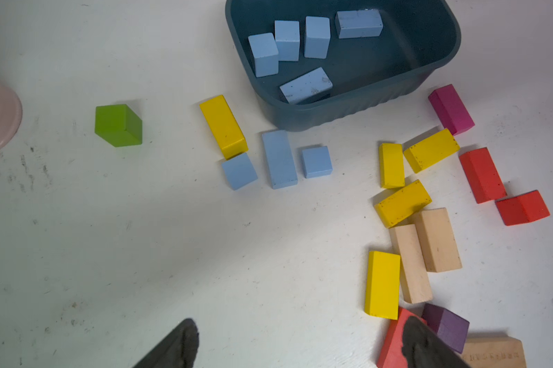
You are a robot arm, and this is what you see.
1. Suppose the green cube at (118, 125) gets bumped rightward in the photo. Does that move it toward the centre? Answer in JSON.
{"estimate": "yes"}
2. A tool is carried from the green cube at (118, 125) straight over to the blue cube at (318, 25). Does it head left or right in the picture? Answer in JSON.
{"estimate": "right"}
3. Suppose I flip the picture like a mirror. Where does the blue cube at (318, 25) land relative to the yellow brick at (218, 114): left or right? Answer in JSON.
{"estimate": "left"}
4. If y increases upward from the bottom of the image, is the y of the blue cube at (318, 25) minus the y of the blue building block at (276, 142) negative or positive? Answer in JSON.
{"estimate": "positive"}
